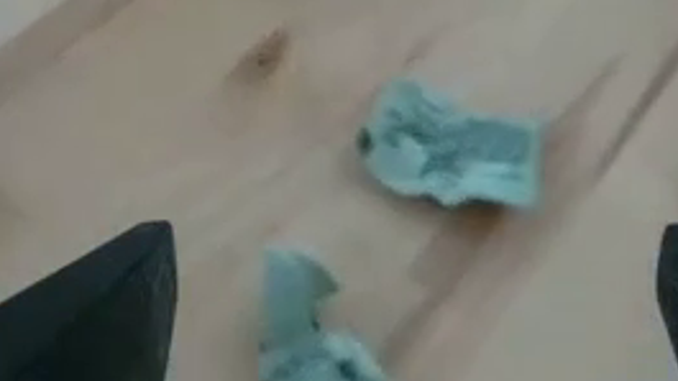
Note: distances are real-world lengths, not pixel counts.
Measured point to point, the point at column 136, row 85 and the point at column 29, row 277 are 55 mm apart.
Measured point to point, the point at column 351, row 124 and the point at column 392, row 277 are 43 mm apart.
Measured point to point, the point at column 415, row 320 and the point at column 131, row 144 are 82 mm apart.
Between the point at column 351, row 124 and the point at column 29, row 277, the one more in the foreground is the point at column 29, row 277.
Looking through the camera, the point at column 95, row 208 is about 199 mm away.
